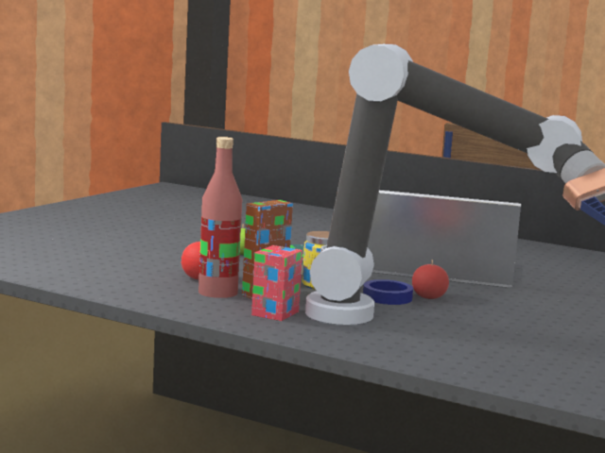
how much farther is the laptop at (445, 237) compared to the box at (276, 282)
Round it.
1 foot

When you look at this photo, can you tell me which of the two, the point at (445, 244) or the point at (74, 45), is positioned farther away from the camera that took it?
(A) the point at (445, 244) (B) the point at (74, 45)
B

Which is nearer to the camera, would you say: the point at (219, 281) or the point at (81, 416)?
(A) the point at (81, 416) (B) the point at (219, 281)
B

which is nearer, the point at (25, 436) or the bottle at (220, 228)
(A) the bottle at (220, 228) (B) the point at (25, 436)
A

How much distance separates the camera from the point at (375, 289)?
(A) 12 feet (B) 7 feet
B

